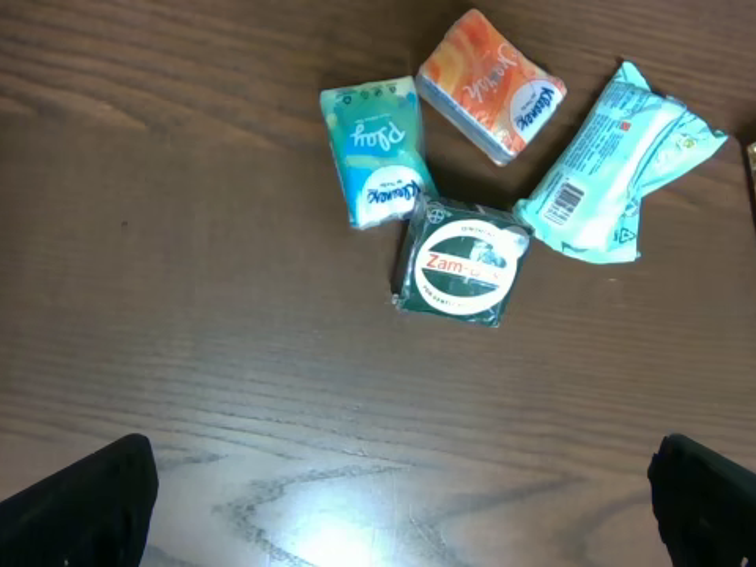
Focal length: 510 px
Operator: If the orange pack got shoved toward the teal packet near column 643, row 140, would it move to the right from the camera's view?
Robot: yes
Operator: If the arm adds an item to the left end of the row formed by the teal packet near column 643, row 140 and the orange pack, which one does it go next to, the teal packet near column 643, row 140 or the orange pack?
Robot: the orange pack
